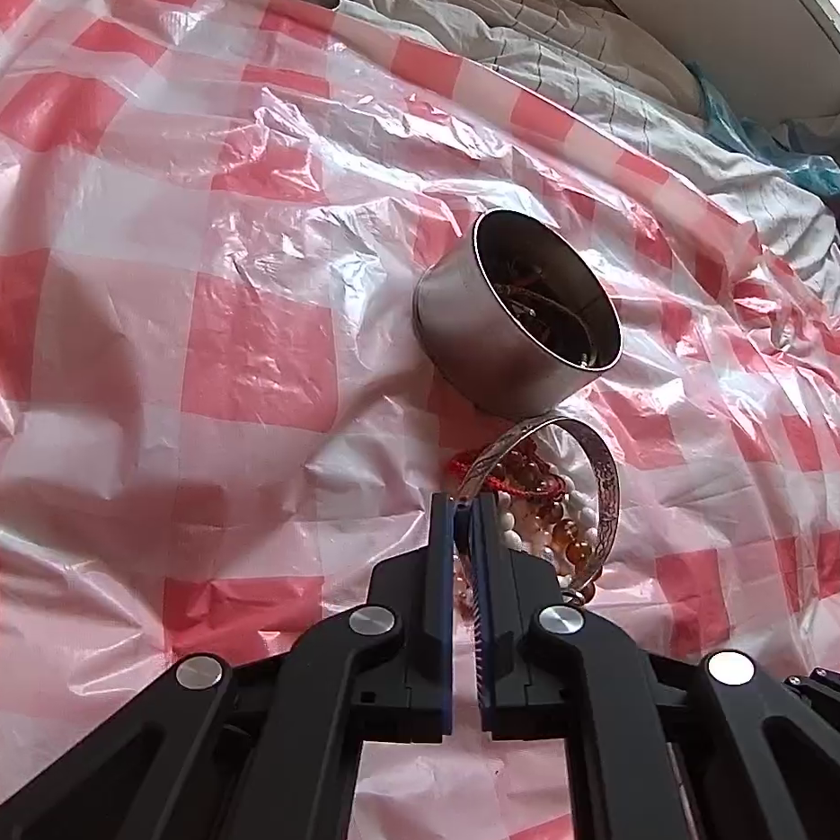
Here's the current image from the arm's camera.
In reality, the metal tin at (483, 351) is 9 centimeters wide.
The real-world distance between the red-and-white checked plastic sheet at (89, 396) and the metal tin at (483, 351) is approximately 16 centimeters.
